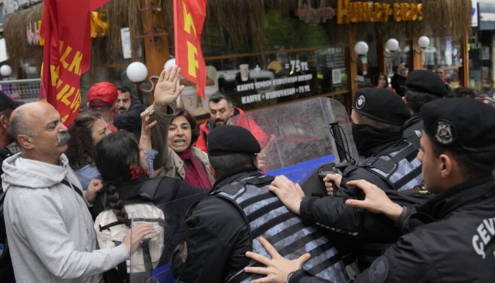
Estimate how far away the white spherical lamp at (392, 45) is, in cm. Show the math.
Endpoints: (385, 45), (399, 45)
Real span ≈ 29.9 cm
Span in pixels = 399 - 385 = 14 px
Focal length ≈ 490 px
Distance from the camera = focal length · real span / span in pixels = 490 · 29.9 / 14 = 1046.5 cm
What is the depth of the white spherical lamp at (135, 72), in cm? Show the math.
Endpoints: (125, 72), (147, 72)
Real span ≈ 28.0 cm
Span in pixels = 147 - 125 = 22 px
Distance from the camera = focal length · real span / span in pixels = 490 · 28.0 / 22 = 623.6 cm
